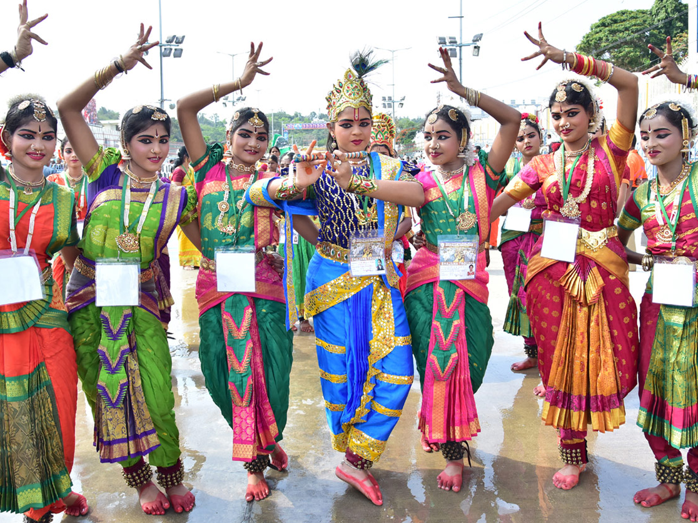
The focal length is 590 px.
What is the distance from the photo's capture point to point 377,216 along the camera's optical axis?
3.15 meters

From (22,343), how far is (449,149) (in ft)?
7.55

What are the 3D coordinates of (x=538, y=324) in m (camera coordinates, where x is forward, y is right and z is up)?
(3.33, 1.06, -0.35)

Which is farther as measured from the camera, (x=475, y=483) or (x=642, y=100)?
(x=642, y=100)

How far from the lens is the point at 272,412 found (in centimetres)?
319

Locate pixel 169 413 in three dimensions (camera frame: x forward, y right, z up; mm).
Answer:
(2990, -901, -767)

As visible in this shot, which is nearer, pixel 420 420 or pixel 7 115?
pixel 7 115

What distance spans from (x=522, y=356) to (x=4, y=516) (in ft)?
13.6

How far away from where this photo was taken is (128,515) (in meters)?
2.96

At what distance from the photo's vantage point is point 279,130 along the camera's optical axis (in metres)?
73.9

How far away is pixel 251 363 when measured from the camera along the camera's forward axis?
3123 millimetres

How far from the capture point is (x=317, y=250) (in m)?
3.33

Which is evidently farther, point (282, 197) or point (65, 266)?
point (65, 266)

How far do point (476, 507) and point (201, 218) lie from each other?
6.77ft

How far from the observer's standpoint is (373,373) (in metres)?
3.12

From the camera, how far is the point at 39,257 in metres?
2.76

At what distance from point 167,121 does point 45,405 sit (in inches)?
58.9

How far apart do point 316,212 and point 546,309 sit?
4.51 feet

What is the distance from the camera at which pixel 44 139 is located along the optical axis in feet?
9.08

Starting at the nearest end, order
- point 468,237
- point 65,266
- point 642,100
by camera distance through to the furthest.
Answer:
point 468,237
point 65,266
point 642,100

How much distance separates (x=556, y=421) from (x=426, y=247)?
3.82ft

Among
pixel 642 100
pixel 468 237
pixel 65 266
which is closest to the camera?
pixel 468 237

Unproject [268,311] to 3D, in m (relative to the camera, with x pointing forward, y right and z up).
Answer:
(3.22, -0.43, -0.27)
